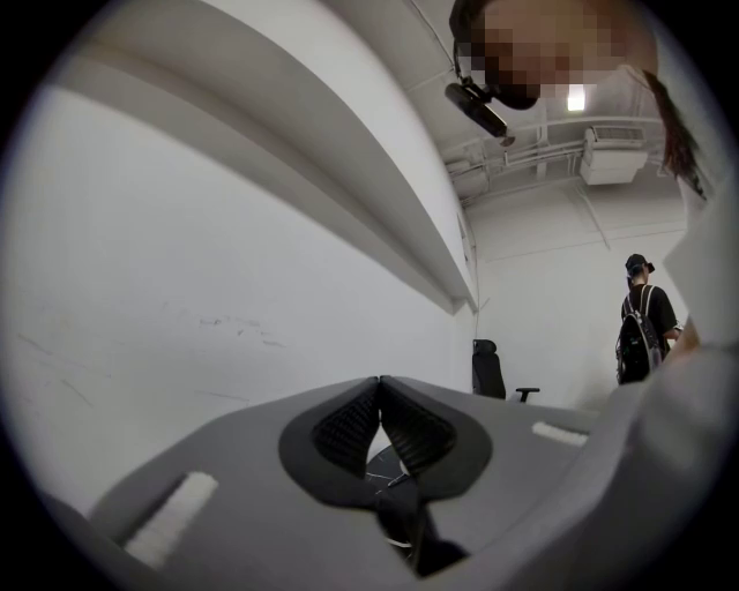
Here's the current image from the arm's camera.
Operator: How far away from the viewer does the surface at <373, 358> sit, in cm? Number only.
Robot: 48.0
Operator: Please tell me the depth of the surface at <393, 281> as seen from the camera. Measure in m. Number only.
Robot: 0.619
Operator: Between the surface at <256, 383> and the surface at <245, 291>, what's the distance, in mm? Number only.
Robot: 151
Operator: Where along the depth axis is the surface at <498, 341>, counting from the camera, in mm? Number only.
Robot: 1614
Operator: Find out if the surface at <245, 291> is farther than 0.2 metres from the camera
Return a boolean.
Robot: true
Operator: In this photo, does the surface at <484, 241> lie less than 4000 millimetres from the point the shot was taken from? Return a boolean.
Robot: true
